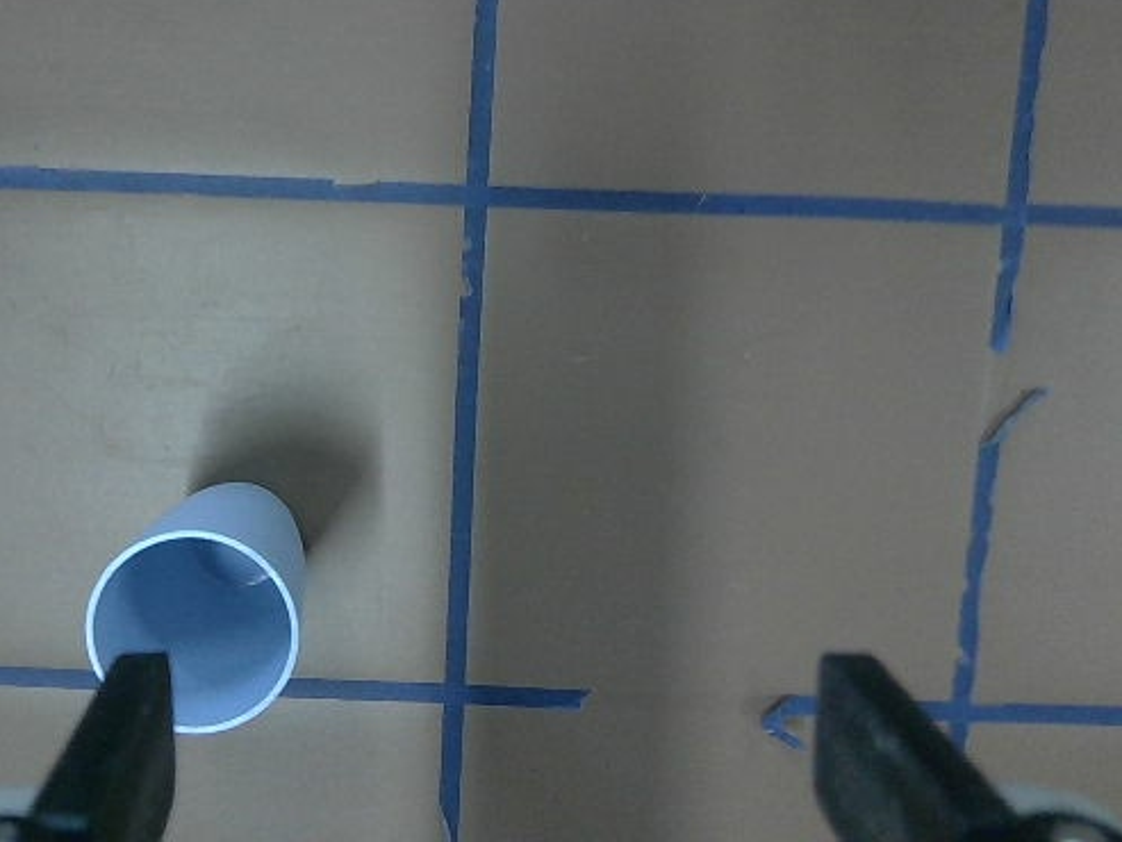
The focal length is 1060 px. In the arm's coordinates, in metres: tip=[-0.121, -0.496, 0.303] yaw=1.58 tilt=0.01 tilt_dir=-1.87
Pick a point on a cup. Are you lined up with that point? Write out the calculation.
Cup: at (203, 590)
Where the gripper would land: (441, 346)
Error right in the picture ~ -0.112 m
Error up in the picture ~ -0.109 m
Picture right, in the arm's axes = (cos(yaw), sin(yaw)) = (cos(1.58), sin(1.58)) = (-0.009, 1.000)
Picture up, in the arm's axes = (-sin(yaw), cos(yaw)) = (-1.000, -0.009)
Move = error right * picture right + error up * picture up = -0.112 * (-0.009, 1.000) + (-0.109) * (-1.000, -0.009) = (0.110, -0.111) m
Goal = tip + move = (-0.121, -0.496) + (0.110, -0.111) = (-0.011, -0.607) m
Distance to move = sqrt(0.110**2 + (-0.111)**2) = 0.156 m
Lined up (within 0.02 m)? 0.156 >= 0.02, so no
